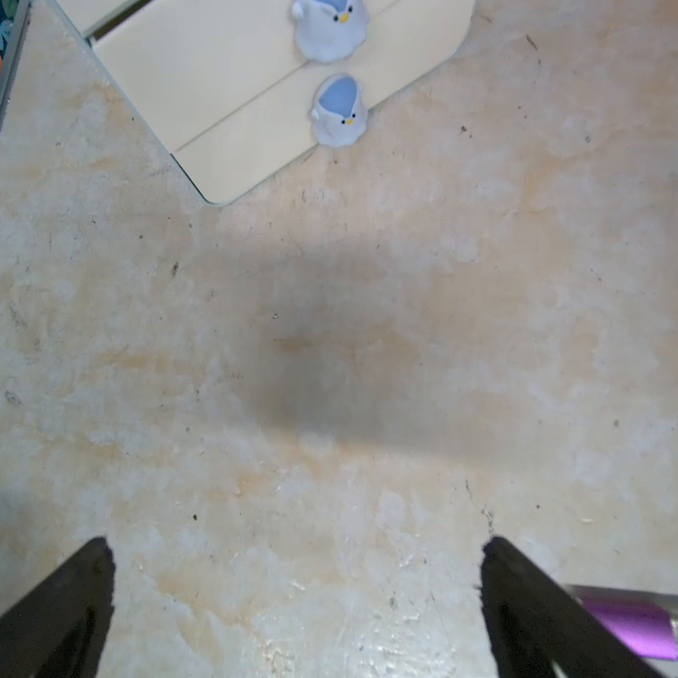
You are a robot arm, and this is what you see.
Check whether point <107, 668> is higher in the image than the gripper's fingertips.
no
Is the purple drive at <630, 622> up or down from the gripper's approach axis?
down
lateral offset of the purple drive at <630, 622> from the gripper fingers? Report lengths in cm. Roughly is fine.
right by 13
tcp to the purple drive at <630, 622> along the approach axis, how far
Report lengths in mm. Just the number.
25
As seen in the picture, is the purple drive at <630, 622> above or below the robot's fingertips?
below
